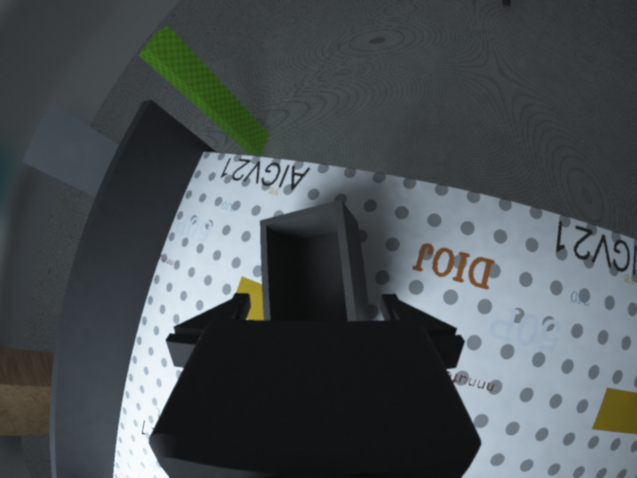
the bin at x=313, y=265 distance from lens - 26.4 cm
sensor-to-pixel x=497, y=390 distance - 18.0 cm
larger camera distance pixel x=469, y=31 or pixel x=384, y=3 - pixel x=384, y=3
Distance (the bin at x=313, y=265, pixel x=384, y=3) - 204.2 cm
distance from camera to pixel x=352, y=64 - 140.2 cm
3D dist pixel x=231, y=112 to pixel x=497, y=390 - 130.5 cm
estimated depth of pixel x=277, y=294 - 23.2 cm
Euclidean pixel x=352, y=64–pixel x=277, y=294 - 154.7 cm
